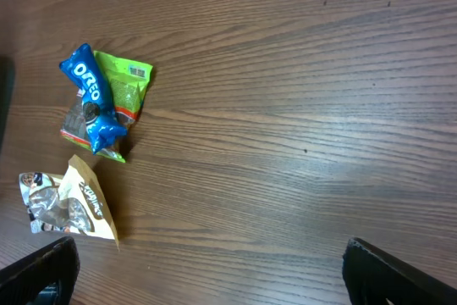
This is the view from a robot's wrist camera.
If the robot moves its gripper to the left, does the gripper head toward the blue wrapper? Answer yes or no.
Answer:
yes
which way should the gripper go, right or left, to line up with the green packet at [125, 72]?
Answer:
left
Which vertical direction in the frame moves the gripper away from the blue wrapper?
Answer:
down
